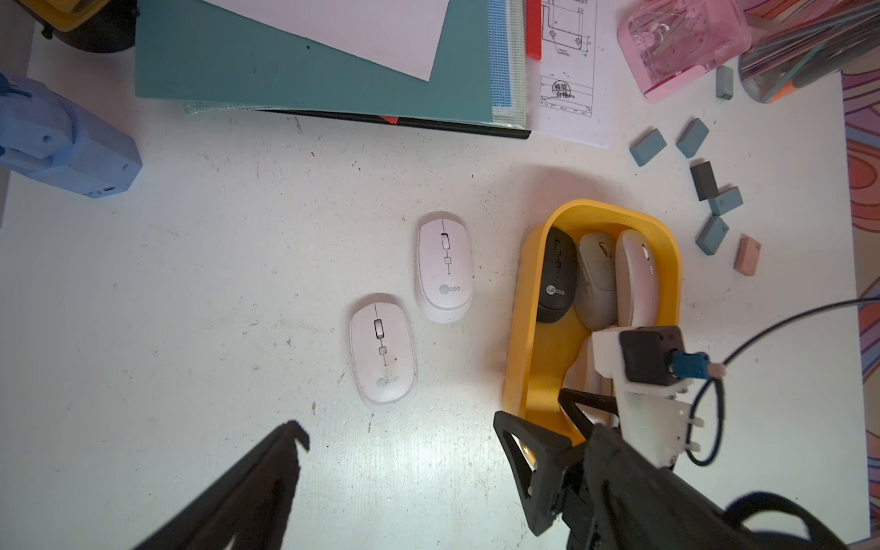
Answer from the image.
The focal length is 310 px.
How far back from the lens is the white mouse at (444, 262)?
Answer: Close to 0.302 m.
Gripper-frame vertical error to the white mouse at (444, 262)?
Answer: Move the gripper 0.042 m down.
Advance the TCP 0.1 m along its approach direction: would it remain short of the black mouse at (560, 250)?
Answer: Yes
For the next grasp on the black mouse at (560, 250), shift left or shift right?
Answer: Going by the photo, right.
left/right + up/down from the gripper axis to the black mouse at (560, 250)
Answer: Move 0.129 m to the right and 0.044 m down.
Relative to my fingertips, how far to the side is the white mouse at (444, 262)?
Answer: 0.004 m to the right, approximately.
